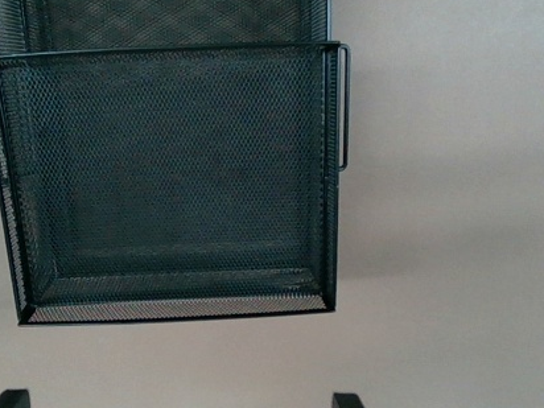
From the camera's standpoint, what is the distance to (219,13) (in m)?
0.48

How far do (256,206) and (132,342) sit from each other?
21.1 centimetres

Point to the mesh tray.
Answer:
(164, 313)

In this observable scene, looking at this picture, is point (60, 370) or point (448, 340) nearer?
point (60, 370)

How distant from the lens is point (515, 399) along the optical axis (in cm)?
62.1

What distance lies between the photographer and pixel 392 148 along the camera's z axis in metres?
0.53

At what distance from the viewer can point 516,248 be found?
1.884 ft

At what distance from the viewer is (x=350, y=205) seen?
54.1 cm

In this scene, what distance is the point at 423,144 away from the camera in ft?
1.75

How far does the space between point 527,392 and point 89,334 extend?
1.679 ft

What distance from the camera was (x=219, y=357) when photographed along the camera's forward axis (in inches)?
22.32

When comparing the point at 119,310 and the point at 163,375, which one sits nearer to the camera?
the point at 119,310

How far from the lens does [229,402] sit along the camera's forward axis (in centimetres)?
58.2

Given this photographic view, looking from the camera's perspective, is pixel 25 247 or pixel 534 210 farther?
pixel 534 210

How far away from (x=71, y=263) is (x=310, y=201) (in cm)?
24.8

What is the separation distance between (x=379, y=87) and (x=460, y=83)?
3.14 inches

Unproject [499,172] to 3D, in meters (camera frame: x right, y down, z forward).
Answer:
(0.233, -0.032, 0.551)

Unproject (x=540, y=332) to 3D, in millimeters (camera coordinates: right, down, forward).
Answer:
(302, 145, 602)
